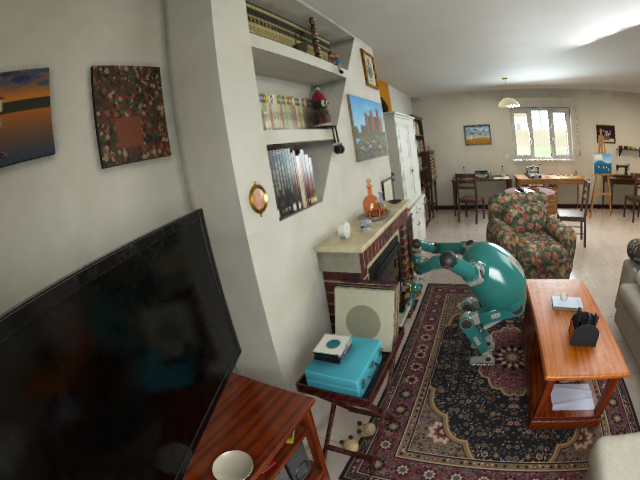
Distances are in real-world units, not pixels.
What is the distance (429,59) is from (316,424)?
387.9 cm

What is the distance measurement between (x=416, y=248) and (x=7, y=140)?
7.626 feet

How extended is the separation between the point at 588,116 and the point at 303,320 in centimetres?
712.3

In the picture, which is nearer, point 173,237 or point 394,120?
point 173,237

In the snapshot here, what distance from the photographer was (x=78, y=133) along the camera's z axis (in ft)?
2.697

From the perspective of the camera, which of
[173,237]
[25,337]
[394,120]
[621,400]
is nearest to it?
[25,337]

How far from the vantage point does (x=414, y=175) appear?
4.325m

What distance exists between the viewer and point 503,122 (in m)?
5.456

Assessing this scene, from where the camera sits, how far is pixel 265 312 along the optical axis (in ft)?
4.255

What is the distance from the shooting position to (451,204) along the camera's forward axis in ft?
21.623

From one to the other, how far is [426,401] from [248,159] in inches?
70.76

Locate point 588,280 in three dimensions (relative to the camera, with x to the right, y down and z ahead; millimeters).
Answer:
(3065, 462, 2574)

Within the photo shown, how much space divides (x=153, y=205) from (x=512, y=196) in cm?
366.3

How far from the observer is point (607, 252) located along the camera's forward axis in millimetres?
3024

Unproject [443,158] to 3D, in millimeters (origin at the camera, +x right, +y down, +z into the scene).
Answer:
(2748, -1813, 6351)

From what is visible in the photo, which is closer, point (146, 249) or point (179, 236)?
point (146, 249)

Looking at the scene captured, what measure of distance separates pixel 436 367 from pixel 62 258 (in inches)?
91.84

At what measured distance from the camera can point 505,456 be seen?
46.54 inches

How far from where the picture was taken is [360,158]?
87.04 inches

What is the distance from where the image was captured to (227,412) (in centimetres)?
104.6

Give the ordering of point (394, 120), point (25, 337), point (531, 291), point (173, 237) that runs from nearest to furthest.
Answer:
point (25, 337) < point (173, 237) < point (531, 291) < point (394, 120)

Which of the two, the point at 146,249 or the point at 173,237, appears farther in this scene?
the point at 173,237

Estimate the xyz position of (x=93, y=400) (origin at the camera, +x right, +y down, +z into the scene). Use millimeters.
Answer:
(-478, 339, 468)
